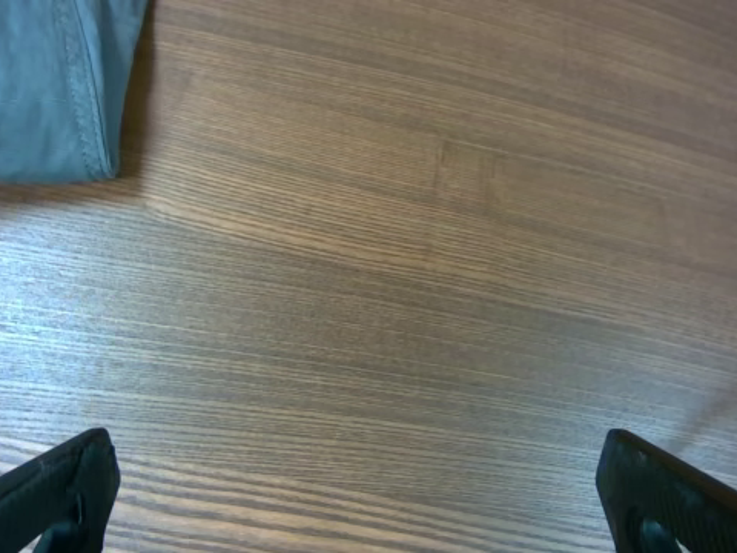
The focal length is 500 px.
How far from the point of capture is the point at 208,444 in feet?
0.792

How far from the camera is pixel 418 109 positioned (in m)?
0.333

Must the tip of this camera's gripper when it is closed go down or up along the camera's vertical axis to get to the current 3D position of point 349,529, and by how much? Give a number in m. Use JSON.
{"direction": "down", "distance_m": 0.091}

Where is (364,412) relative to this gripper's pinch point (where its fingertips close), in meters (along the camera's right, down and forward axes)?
(0.000, 0.038, 0.169)

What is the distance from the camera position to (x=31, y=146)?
0.230m

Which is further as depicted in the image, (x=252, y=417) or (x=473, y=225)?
(x=473, y=225)

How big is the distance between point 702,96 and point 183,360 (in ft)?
1.436

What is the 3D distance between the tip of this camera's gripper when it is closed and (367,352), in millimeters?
180

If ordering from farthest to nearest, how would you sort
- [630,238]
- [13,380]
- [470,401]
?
[630,238] → [470,401] → [13,380]

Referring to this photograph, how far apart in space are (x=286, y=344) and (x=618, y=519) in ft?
0.648

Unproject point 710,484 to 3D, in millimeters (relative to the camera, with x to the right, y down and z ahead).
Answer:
(48, 29, 70)

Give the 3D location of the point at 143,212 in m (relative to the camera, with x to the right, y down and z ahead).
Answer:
(-0.122, -0.035, 0.269)

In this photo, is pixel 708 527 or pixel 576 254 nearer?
pixel 708 527

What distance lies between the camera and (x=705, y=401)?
1.037 ft

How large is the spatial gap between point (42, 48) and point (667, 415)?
1.290 feet

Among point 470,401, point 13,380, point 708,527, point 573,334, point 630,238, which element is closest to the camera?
point 708,527

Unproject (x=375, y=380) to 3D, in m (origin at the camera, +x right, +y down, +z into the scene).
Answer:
(0.004, 0.056, 0.271)

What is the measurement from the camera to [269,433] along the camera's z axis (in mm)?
250

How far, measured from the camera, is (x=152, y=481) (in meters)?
0.231

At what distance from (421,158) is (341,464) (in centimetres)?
19.1

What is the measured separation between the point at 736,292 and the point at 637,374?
109mm

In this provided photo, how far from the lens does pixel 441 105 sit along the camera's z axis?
1.113 feet

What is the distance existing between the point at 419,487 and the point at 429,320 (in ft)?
0.296

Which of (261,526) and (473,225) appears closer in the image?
(261,526)

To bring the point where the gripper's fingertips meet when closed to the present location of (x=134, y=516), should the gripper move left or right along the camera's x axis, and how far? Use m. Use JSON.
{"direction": "left", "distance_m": 0.105}

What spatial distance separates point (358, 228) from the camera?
296 millimetres

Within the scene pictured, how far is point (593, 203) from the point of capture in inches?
13.52
